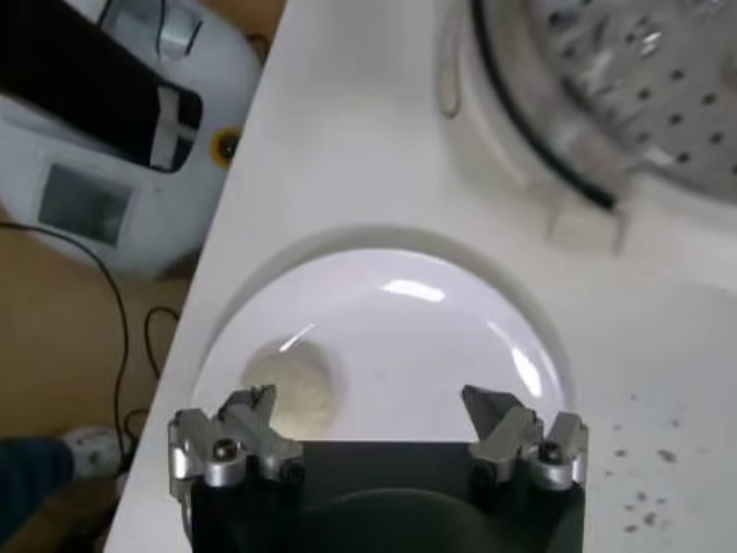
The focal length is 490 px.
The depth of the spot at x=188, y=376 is 42 centimeters.
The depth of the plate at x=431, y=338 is 43 centimeters.
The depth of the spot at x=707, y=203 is 25 centimeters.
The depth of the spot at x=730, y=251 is 25 centimeters.
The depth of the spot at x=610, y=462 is 44 centimeters.
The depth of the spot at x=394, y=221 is 45 centimeters.
